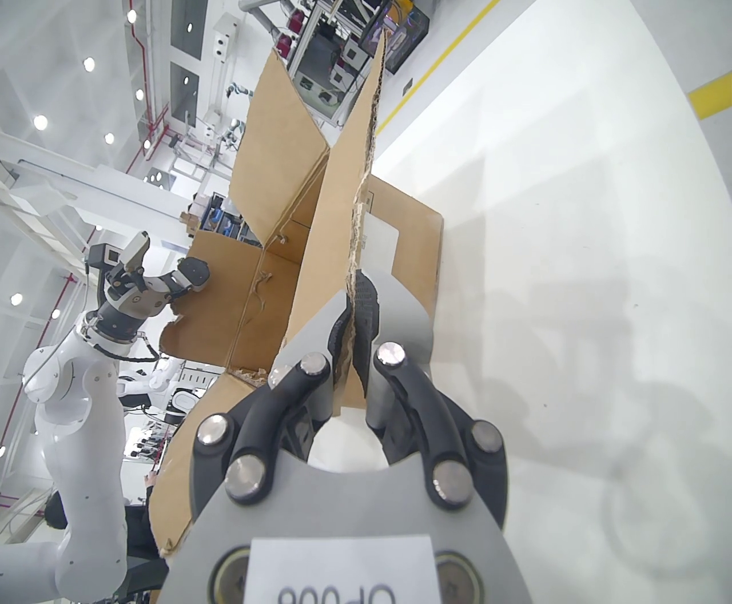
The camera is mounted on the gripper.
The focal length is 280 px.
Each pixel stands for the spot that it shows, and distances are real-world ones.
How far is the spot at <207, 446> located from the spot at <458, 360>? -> 9.3 inches
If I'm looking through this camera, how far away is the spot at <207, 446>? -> 2.4 inches
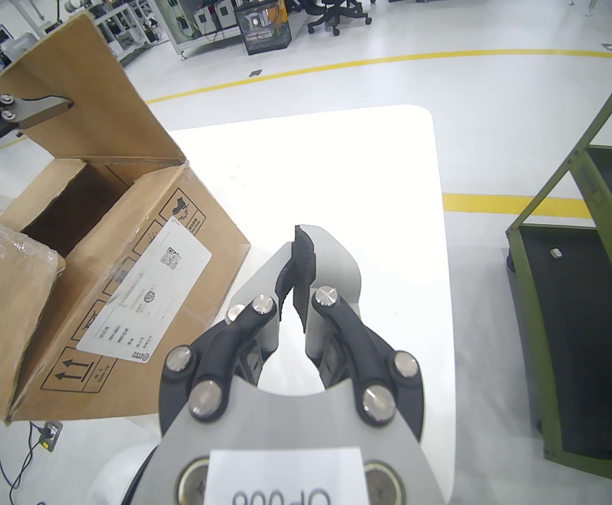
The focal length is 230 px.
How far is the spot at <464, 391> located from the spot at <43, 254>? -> 38.0 inches
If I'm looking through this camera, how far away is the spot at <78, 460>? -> 31.5 inches
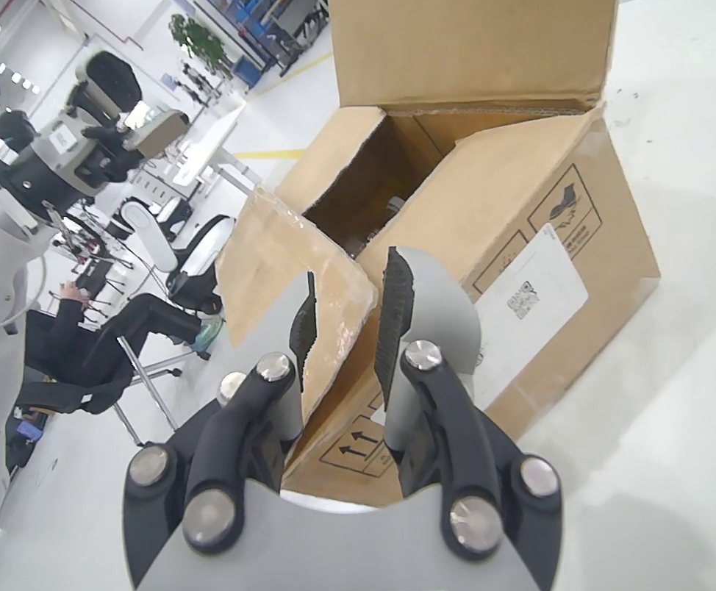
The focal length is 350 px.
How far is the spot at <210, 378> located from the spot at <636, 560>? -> 83.3 inches
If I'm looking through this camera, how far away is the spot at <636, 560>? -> 7.3 inches
